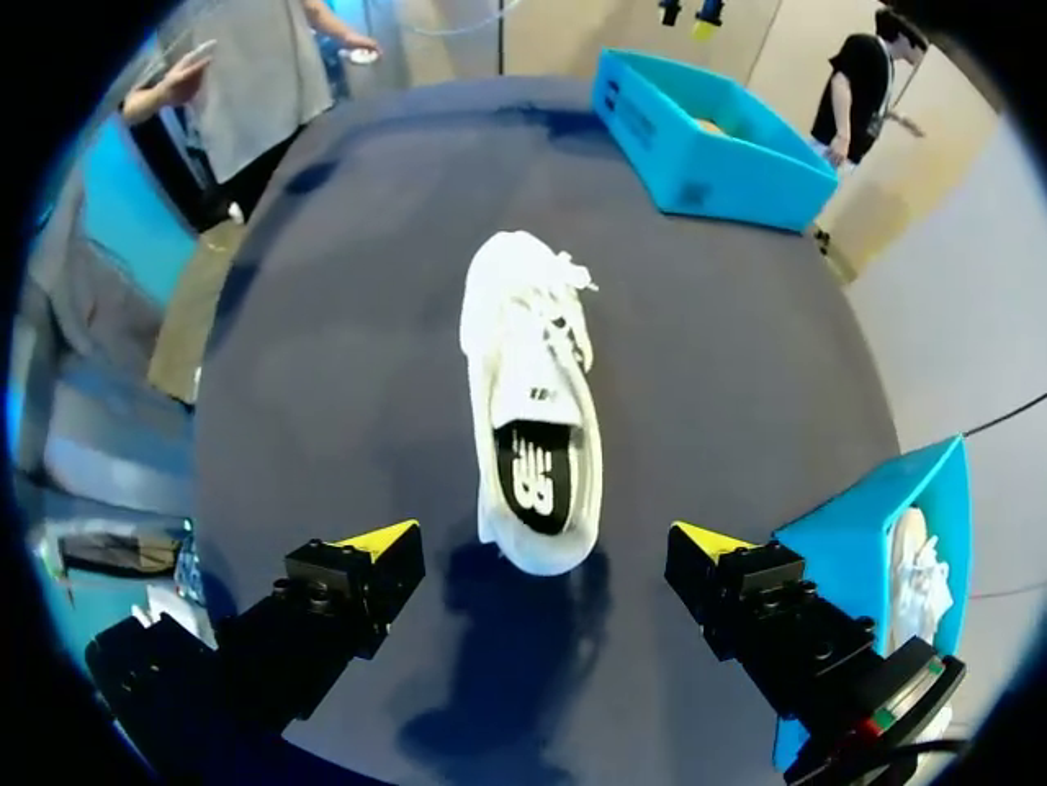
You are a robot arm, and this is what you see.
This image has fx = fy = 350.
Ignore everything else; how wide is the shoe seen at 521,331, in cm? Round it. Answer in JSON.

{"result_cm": 7}

